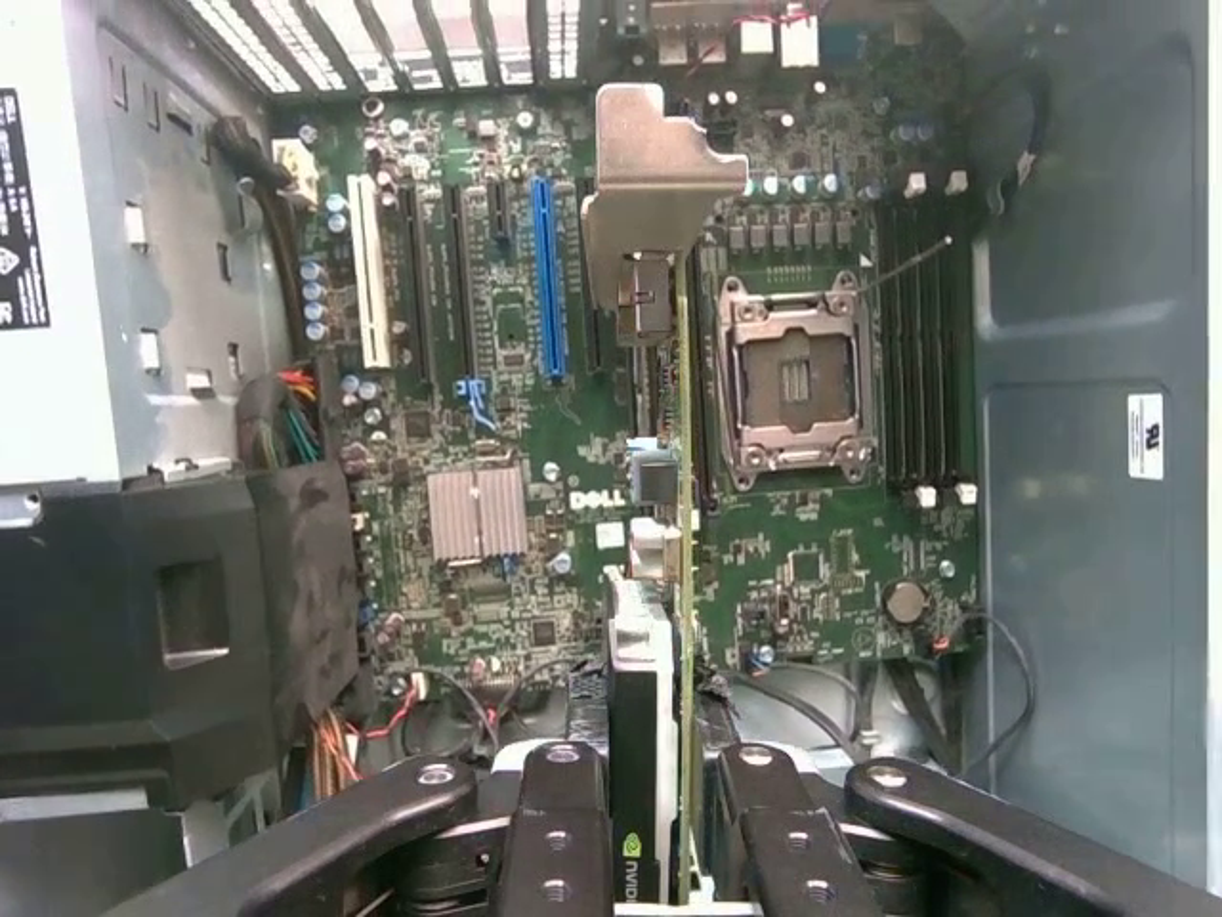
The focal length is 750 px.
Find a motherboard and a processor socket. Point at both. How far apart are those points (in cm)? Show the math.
Motherboard: at (506, 459), depth ≈ 35.9 cm
Processor socket: at (795, 392), depth ≈ 36.5 cm
Gap in the image plane ≈ 14.3 cm
Depth gap = 36.5 - 35.9 = 0.6 cm
Distance = sqrt(gap in the image plane^2 + depth gap^2) = sqrt(14.3^2 + 0.6^2) = 14.3 cm
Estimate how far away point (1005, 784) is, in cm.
37.4
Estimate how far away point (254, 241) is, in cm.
32.1
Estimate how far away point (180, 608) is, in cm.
22.7
